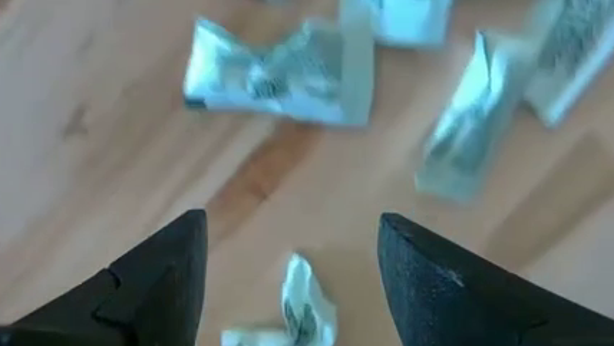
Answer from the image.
<question>Looking at this photo, what's the depth of the spot at pixel (191, 79) in centimetres? Leave out the unit.</question>
<answer>14.4</answer>
<question>Give me the direct distance from the spot at pixel (191, 79) to the spot at pixel (55, 119). Give it in centimetres. Leave out the unit.</question>
<answer>4.5</answer>
<question>Find the depth of the spot at pixel (0, 173). Give it in centimetres. Leave out the unit.</question>
<answer>14.0</answer>
<question>Distance from camera: which is greater, the spot at pixel (366, 81) or the spot at pixel (459, 220)?</question>
<answer>spot at pixel (459, 220)</answer>
<question>In the actual world, the spot at pixel (336, 0) is how far from the spot at pixel (459, 220) in centimetres? Leave out the unit.</question>
<answer>9.5</answer>
<question>How much distance separates the camera from the spot at pixel (112, 73) in centimetres? Leave out the unit.</question>
<answer>14.0</answer>
<question>In this photo, does the spot at pixel (336, 0) lie less than 30 cm from the point the shot was taken from? (yes/no)</question>
<answer>yes</answer>
<question>distance camera the spot at pixel (55, 119)
Give it in centimetres. Leave out the unit.</question>
<answer>14.0</answer>
